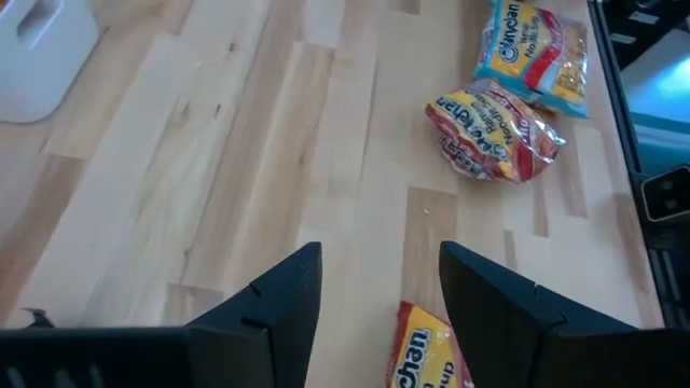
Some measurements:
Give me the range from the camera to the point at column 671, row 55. I'd estimate 78.9 in.
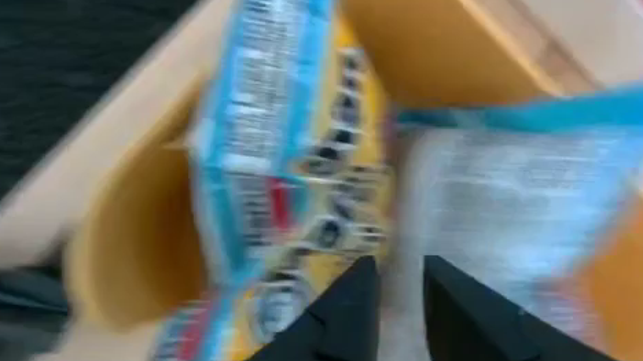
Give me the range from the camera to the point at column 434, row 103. I'd estimate 7.3 in.
